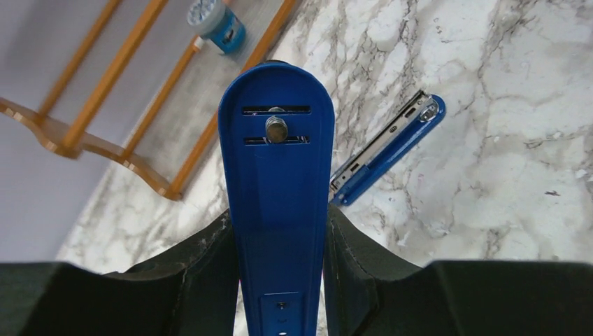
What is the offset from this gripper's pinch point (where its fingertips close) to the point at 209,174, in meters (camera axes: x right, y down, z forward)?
(-0.128, -0.014, 0.307)

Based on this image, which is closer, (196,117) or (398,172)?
(398,172)

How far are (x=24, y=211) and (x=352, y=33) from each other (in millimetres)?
623

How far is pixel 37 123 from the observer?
1.260ft

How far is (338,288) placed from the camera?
3.39 inches

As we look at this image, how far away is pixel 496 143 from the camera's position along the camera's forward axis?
28.6 cm

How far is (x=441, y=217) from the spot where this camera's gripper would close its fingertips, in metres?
0.20

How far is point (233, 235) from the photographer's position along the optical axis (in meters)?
0.11

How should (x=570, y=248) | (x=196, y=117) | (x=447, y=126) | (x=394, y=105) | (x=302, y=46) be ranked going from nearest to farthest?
(x=570, y=248), (x=447, y=126), (x=394, y=105), (x=302, y=46), (x=196, y=117)

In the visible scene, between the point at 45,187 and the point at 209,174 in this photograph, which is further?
the point at 45,187

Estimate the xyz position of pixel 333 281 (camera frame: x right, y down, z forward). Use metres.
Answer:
(0.011, 0.034, 0.094)

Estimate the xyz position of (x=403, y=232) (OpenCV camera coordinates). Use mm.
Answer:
(104, 60, 300)

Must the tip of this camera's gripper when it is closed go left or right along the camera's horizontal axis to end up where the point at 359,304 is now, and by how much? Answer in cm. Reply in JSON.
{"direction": "right", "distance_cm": 1.9}

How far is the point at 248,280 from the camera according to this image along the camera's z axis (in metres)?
0.12

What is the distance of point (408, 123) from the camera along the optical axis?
308 mm

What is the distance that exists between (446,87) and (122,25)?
0.47 meters

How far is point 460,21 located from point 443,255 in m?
0.26

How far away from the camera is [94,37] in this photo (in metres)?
0.44

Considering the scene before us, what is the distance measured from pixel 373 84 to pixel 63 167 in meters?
0.55

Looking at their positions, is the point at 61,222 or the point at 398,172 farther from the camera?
the point at 61,222

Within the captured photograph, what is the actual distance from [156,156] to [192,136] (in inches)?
3.29

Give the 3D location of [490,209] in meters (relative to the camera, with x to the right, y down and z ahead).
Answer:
(0.173, 0.034, 0.271)

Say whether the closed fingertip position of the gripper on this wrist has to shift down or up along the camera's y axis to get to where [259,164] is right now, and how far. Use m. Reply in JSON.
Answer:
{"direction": "up", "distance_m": 0.021}

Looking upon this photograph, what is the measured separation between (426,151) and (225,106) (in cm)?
27.0

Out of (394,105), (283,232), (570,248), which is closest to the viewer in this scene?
(283,232)

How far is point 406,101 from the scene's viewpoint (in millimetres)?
344

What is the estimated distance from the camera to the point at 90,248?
21.15 inches
